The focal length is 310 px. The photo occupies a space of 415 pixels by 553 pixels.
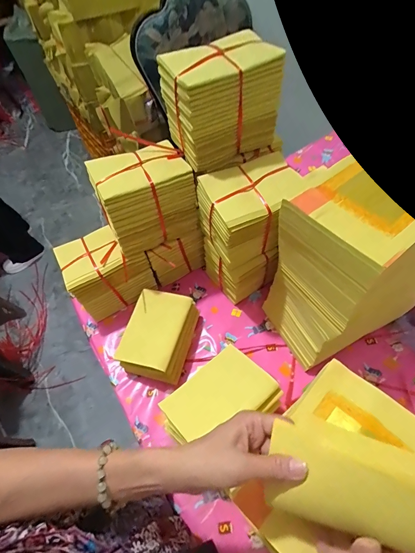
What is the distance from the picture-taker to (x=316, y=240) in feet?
1.426

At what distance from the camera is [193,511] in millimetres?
509

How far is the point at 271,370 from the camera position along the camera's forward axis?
2.030ft

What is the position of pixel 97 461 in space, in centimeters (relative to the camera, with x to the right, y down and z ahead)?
(-10.6, 17.9, 30.2)

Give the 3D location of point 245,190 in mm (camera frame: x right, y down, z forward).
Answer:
(61, -138, 503)

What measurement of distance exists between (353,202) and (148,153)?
34.7cm

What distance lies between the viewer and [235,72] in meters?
0.437

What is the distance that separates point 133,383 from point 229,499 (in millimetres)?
266

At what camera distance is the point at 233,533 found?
492 mm

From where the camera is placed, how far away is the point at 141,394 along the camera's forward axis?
0.609 metres

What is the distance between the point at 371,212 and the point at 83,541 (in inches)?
18.60

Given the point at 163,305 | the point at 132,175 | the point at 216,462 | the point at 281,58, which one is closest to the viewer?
the point at 216,462

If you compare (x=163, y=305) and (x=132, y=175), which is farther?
(x=163, y=305)

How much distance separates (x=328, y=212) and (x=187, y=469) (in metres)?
0.345

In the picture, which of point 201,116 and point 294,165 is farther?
point 294,165

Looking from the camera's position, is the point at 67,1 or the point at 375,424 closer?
the point at 375,424

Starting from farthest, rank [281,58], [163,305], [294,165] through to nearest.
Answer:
1. [294,165]
2. [163,305]
3. [281,58]

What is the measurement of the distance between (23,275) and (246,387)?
5.307 feet

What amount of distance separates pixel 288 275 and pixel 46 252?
5.186 feet

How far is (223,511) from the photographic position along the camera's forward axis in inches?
19.94

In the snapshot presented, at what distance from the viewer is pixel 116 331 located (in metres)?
0.692

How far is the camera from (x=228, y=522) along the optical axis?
0.499 meters

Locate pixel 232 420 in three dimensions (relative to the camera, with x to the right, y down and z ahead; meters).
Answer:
(0.026, 0.146, 0.317)
